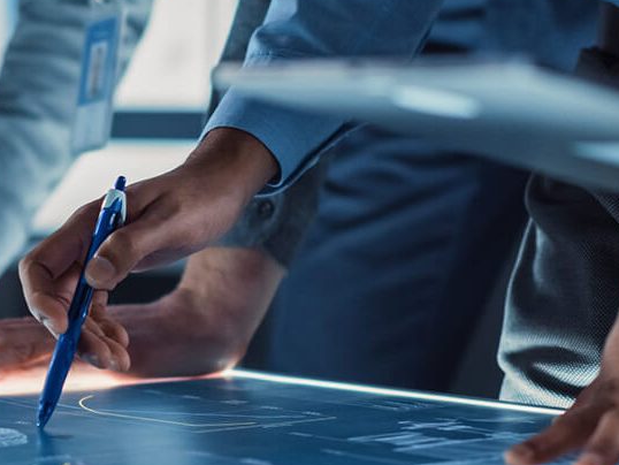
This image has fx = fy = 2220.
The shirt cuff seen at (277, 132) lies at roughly 135 cm from the camera.
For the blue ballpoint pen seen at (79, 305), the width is 1 cm.
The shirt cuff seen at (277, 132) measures 7 cm across.
